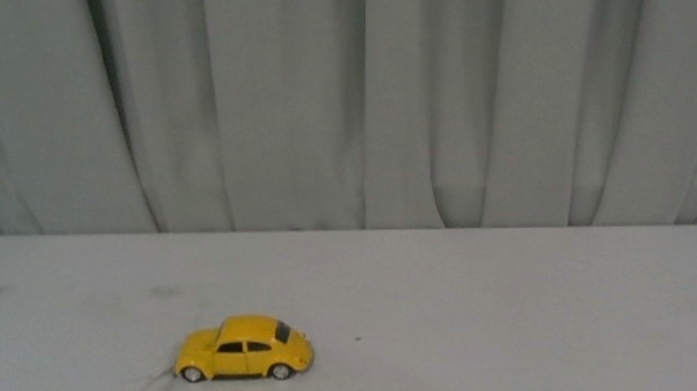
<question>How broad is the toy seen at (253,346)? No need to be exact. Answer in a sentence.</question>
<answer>The toy seen at (253,346) is roughly 46 millimeters across.</answer>
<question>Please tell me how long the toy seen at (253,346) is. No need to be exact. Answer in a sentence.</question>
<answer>End to end, the toy seen at (253,346) spans about 96 millimeters.</answer>
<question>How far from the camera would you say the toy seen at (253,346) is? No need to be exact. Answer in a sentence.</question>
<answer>From the viewpoint of this photo, the toy seen at (253,346) is 466 millimeters away.</answer>
